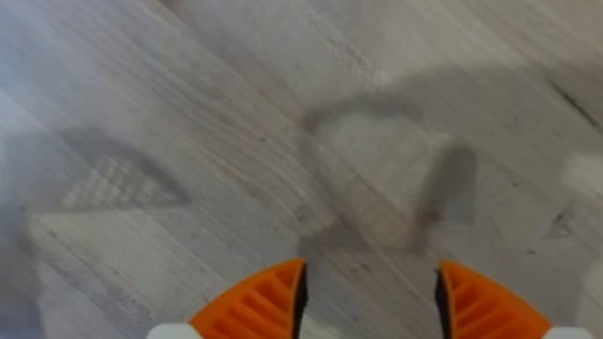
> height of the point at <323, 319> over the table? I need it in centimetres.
0.0 centimetres.
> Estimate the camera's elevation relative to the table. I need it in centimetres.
25.8 centimetres.
